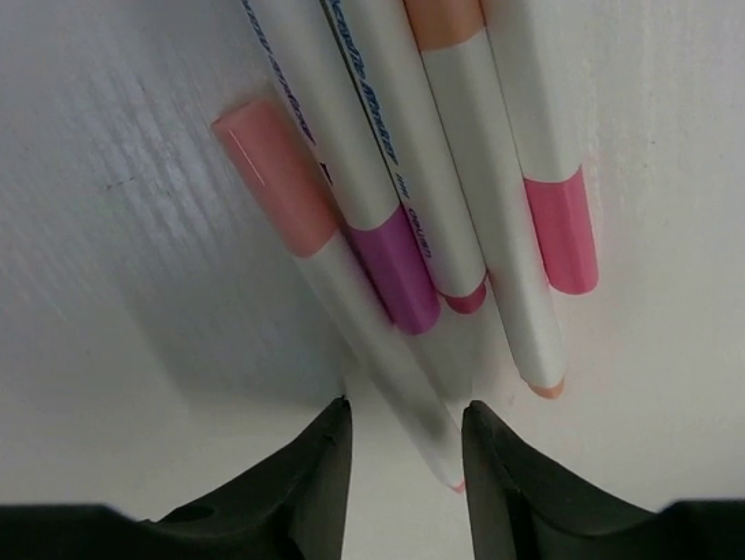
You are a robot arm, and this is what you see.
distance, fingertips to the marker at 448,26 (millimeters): 94
